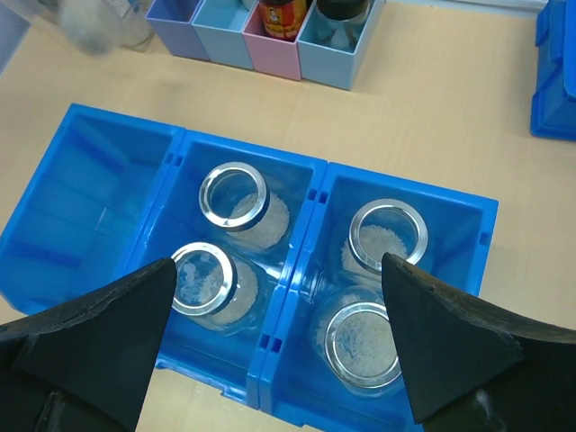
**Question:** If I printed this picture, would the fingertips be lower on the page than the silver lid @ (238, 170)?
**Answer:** yes

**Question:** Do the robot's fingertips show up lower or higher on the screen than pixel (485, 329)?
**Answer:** higher

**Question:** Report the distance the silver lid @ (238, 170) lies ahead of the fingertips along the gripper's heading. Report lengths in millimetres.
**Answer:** approximately 177 mm

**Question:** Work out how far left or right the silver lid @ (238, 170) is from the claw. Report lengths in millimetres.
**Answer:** left 43 mm

